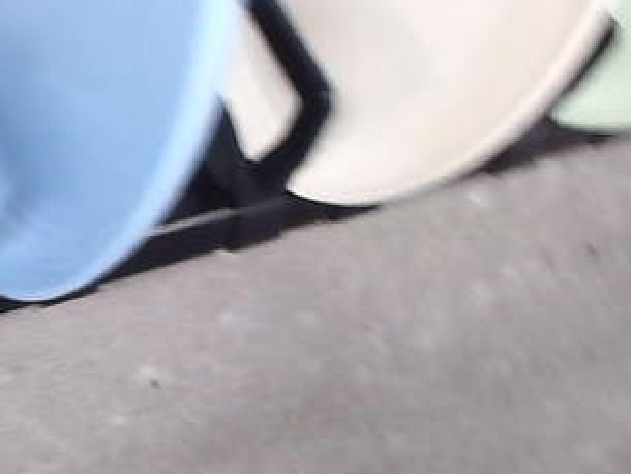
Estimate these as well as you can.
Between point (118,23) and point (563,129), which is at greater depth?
Point (563,129)
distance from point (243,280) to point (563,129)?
177 millimeters
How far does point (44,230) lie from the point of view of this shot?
324 millimeters
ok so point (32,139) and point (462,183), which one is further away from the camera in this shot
Point (462,183)
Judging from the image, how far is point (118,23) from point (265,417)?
154 millimeters
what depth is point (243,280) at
388 millimeters
